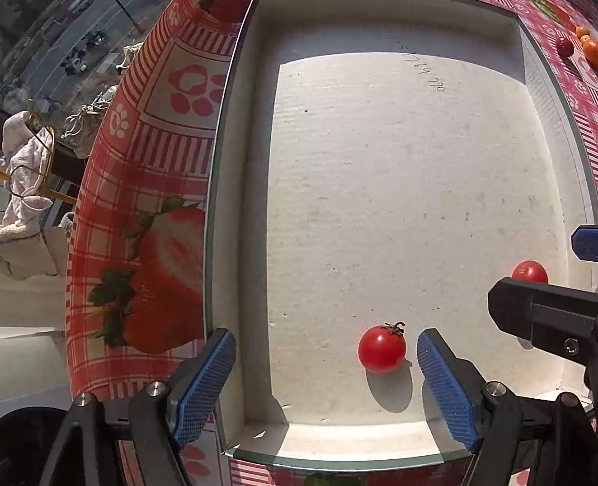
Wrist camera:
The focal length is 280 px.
What depth does the camera see the stemmed tomato at (x=382, y=349) at? (Unit: mm) No need to be exact. Say it as you would aloud. one hundred ten millimetres
What depth does the camera see the white box at (x=414, y=445) at? (Unit: mm) No need to be exact. Say it as you would aloud. ninety-nine millimetres
What depth does the camera see point (x=175, y=236) at? (Unit: mm) No need to be exact. Say it as you would aloud. one hundred forty-seven millimetres
What depth does the camera see point (x=196, y=301) at? (Unit: mm) No need to be exact. Say it as you would aloud. one hundred forty-seven millimetres
What depth does the camera see point (x=493, y=400) at? (Unit: mm) No need to be exact. Say it as you would aloud. fifty-five millimetres
What depth does the camera see point (x=337, y=292) at? (Unit: mm) No need to be exact. Say it as you would aloud. one hundred thirty-five millimetres
How far does the camera sit from point (x=159, y=399)? (Unit: mm) No need to be exact. Say it as you would aloud. sixty-six millimetres
